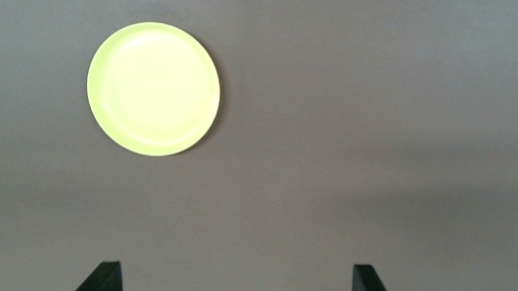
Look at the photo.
The displacement from the fingertips to the yellow plate at (154, 84) in the end-effector frame is 145 millimeters to the left, 81 millimeters up and 402 millimeters forward.
